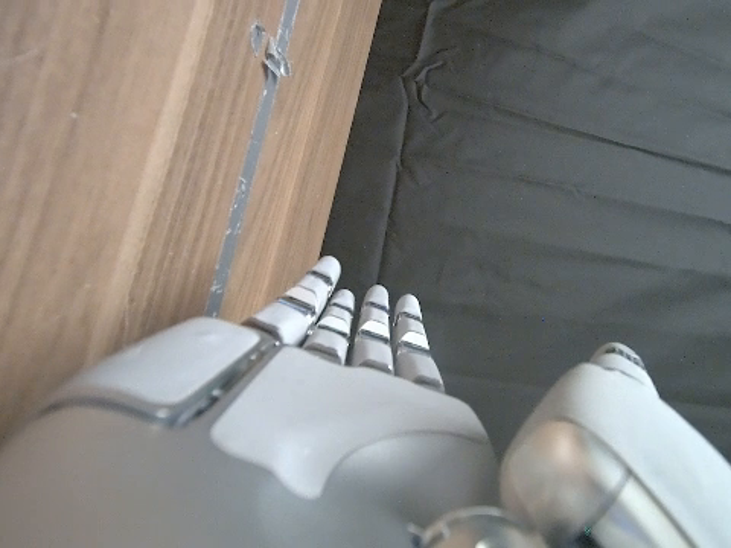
- Which is at a greater distance from the camera, pixel <198, 276> or pixel <337, 163>? Format: JSON
- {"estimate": "pixel <337, 163>"}
- In terms of distance to the camera, which is greater: pixel <590, 172> or pixel <114, 92>? Format: JSON
- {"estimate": "pixel <590, 172>"}
- Which of pixel <451, 116> and pixel <160, 197> is at the front, depth-wise? Format: JSON
- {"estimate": "pixel <160, 197>"}
- From where this photo was taken, how far away is pixel <114, 258> in millimeters? Format: JSON
- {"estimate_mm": 156}
